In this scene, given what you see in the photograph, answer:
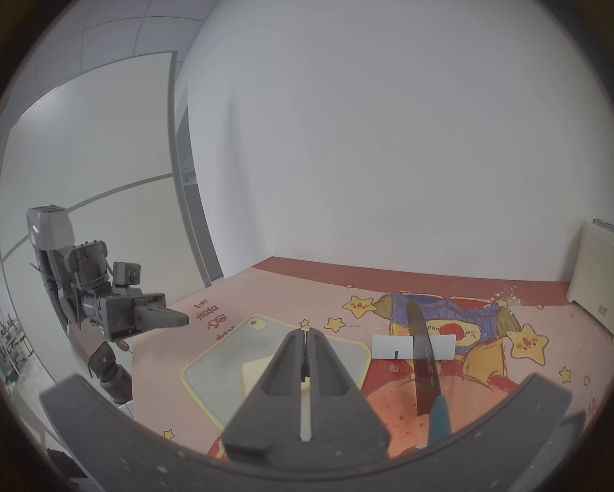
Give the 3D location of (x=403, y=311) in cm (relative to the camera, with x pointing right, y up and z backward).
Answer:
(17.5, -11.9, -26.5)

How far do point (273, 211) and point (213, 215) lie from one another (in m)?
0.696

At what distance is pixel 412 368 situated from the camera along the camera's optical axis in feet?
0.533

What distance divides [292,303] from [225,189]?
0.786 m

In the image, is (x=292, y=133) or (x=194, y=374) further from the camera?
(x=292, y=133)

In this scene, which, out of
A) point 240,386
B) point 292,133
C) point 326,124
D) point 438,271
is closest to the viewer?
point 240,386

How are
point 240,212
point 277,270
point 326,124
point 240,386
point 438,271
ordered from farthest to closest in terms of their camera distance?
point 240,212, point 277,270, point 326,124, point 438,271, point 240,386

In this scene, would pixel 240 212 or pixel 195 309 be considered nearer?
pixel 195 309

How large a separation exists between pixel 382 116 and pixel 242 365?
0.564 metres

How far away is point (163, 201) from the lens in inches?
16.73

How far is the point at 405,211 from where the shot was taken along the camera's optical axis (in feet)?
1.138

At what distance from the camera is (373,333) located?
241 mm

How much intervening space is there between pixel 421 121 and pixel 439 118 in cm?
3.8

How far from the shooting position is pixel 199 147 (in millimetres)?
947

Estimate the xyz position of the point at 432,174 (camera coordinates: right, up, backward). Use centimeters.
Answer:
(26.3, 15.1, -28.1)

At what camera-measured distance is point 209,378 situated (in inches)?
7.88

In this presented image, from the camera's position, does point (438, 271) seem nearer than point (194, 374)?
No

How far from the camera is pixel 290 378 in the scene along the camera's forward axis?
5.5 centimetres

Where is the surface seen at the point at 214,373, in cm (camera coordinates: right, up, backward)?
(-15.3, -20.9, -20.9)

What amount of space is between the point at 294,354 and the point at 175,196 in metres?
0.613

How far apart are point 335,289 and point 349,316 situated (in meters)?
0.103

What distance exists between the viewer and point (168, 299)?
457 millimetres

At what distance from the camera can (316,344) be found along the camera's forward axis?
77 mm
